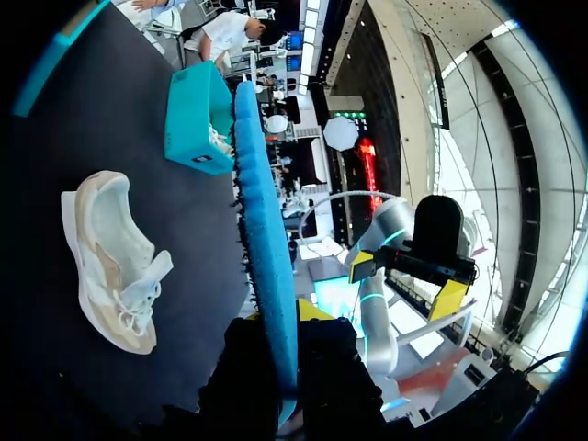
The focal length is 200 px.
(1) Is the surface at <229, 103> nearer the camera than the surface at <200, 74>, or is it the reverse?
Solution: The surface at <200, 74>
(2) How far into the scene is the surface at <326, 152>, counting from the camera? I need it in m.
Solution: About 6.86 metres
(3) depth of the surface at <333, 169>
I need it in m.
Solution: About 6.92 metres
